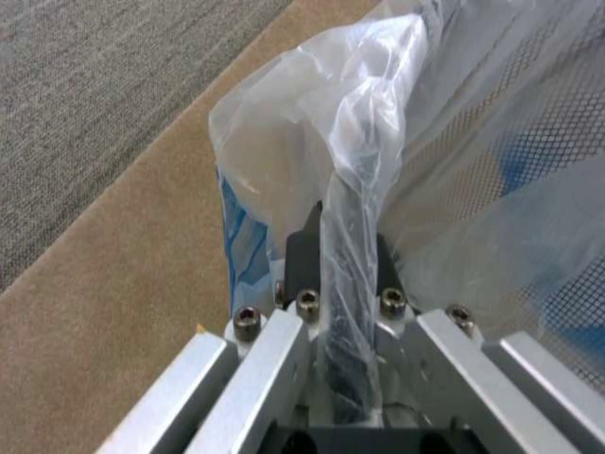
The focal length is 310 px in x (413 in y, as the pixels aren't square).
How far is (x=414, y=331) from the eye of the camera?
3.45 inches

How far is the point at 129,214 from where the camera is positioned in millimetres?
423

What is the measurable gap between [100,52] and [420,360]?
0.59m

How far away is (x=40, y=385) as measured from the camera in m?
0.33

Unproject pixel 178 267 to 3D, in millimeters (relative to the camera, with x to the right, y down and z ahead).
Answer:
(-170, 39, 421)

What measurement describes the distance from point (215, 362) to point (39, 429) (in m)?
0.38

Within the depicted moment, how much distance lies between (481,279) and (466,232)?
3.0cm

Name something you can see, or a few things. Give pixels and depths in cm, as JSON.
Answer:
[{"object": "bin", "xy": [491, 158], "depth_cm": 20.4}]

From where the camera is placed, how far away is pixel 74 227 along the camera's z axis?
395mm

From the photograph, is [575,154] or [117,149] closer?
[575,154]

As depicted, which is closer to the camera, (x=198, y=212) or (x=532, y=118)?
(x=532, y=118)

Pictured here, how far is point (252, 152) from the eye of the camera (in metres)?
0.17

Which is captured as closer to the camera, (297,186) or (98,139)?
(297,186)

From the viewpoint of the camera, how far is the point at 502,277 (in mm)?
225

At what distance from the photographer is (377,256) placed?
0.379 feet

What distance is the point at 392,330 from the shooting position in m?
0.10

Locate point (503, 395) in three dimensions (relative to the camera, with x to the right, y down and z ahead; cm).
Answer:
(4.3, 2.7, 6.6)
